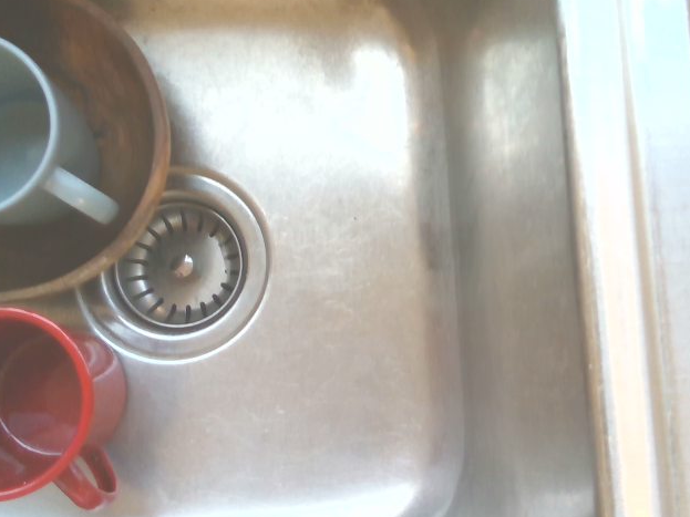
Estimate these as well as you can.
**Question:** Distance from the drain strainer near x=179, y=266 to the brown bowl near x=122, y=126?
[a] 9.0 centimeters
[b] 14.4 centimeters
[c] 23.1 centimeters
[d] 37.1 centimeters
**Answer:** [a] 9.0 centimeters

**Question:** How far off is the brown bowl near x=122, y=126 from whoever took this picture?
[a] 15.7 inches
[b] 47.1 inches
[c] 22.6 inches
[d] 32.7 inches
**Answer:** [a] 15.7 inches

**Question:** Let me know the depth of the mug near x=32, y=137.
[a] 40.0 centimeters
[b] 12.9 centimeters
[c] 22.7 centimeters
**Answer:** [a] 40.0 centimeters

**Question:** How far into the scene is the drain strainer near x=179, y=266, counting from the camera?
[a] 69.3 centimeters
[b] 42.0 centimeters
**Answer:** [b] 42.0 centimeters

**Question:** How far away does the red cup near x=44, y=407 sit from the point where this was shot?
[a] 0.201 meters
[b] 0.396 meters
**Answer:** [b] 0.396 meters

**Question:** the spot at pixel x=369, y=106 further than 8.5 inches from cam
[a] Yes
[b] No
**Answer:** [a] Yes

